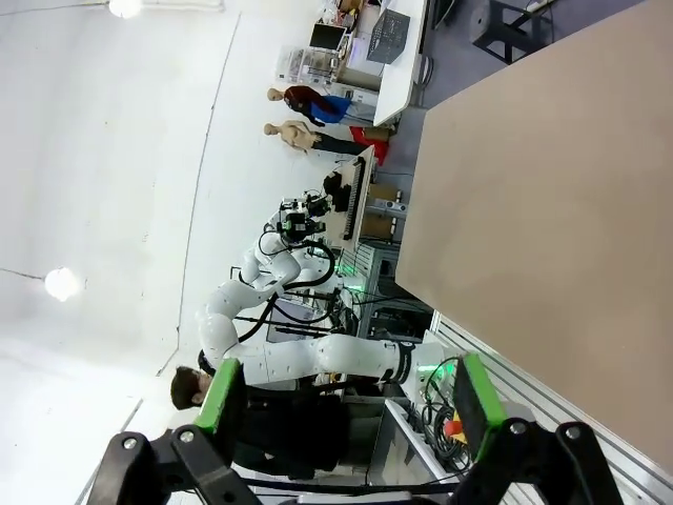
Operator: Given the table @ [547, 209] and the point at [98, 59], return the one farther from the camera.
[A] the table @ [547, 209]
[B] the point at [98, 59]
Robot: B
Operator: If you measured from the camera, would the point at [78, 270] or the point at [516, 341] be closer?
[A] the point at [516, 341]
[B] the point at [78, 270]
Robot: A
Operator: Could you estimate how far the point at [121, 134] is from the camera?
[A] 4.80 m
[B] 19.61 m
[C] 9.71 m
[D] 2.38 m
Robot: A
